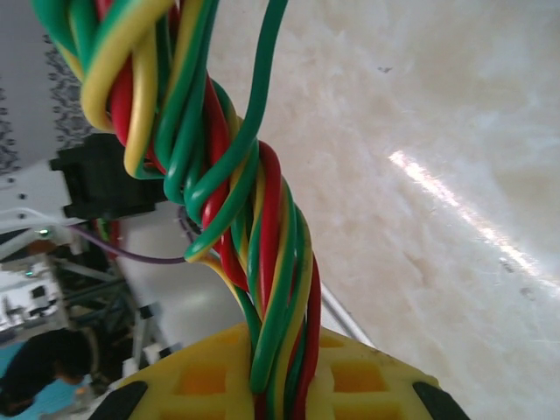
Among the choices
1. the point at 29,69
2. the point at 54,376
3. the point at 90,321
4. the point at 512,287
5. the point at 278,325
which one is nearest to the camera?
the point at 278,325

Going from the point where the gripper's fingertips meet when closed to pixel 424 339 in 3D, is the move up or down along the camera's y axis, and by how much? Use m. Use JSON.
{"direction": "down", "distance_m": 0.052}

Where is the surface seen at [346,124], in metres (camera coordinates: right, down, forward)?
(0.048, -0.065, 0.250)

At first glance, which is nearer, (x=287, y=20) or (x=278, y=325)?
(x=278, y=325)

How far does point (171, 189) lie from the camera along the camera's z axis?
0.220ft

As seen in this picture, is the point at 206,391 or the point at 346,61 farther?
the point at 346,61

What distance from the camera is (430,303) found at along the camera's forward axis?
0.753 feet

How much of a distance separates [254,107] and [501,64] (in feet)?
0.540

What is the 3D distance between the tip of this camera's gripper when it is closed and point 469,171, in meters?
0.156

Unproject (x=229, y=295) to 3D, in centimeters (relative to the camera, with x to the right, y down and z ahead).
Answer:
(-6.8, 10.9, 46.0)

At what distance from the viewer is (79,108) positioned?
0.615 m

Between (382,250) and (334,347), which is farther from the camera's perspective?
(382,250)

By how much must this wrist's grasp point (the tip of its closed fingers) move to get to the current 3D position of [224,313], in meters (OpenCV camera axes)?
(-0.079, 0.106, 0.393)

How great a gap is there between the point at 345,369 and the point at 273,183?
41 millimetres

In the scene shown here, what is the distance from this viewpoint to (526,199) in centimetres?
17.4

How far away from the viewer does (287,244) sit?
0.064 meters

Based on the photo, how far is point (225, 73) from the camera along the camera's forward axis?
13.87 inches

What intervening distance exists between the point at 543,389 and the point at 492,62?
178 millimetres

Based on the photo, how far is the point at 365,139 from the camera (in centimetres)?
24.0

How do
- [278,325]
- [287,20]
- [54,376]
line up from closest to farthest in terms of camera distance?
[278,325], [287,20], [54,376]

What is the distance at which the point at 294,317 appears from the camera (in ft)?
0.210

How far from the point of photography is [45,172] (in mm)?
321

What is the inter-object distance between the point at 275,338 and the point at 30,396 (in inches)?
112.03

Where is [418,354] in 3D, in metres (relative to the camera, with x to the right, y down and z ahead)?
(0.100, 0.101, 0.246)

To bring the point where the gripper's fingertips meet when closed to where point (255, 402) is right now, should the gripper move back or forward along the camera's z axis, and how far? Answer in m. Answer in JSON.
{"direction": "back", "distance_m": 0.027}

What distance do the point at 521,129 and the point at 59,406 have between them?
2.922 m

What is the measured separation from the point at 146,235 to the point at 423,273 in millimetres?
570
